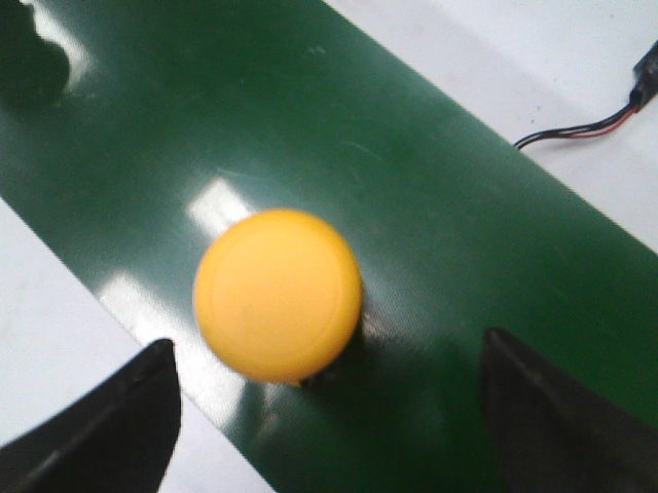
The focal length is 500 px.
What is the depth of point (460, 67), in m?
0.28
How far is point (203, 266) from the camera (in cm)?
12.3
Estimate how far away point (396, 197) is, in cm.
19.1
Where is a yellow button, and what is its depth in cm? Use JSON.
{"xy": [278, 290], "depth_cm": 11.6}
